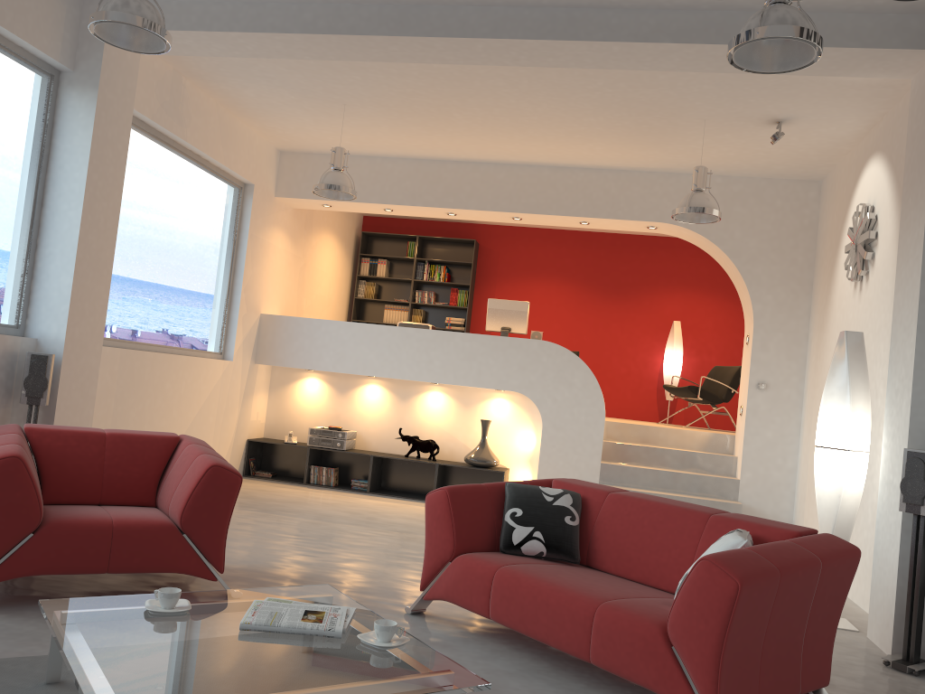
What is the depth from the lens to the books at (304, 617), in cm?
282.6
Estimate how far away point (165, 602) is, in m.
2.77
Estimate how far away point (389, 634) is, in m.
2.66
